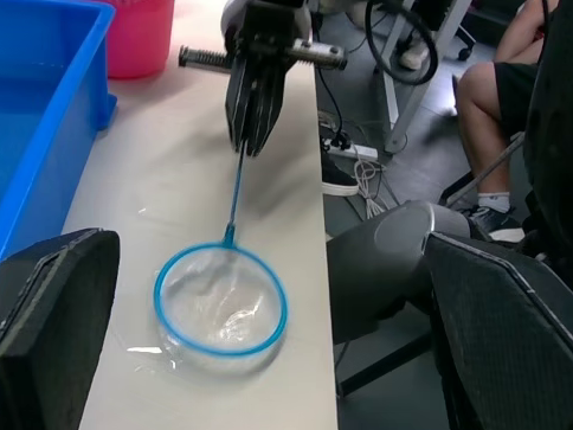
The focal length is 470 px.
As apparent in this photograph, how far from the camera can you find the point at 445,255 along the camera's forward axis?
0.097 meters

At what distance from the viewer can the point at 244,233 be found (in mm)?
303

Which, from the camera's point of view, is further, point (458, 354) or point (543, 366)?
point (458, 354)

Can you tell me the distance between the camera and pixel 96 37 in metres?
0.269

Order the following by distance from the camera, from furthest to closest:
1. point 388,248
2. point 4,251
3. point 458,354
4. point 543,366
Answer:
1. point 388,248
2. point 4,251
3. point 458,354
4. point 543,366

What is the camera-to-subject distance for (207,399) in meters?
0.218

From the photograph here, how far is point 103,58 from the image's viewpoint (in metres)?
0.296

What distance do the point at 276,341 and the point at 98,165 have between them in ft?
0.572

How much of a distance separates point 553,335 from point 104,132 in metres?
0.336

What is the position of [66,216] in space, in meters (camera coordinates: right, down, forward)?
(-0.135, 0.001, 0.276)

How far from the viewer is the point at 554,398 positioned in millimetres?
66

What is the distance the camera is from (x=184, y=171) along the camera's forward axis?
332 millimetres

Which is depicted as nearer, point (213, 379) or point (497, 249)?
point (497, 249)

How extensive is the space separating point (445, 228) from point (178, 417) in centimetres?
32.3

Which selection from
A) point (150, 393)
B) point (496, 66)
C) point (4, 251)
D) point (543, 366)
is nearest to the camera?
point (543, 366)

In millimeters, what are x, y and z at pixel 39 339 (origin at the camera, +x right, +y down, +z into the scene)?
(-33, 16, 59)

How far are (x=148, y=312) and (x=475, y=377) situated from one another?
194 mm

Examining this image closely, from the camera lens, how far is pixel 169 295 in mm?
252

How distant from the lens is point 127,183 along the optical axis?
1.021ft

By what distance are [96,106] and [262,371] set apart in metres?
0.212

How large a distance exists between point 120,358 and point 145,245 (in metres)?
0.076

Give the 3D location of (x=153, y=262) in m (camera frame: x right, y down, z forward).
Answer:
(-0.079, 0.028, 0.267)

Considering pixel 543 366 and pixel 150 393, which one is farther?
pixel 150 393
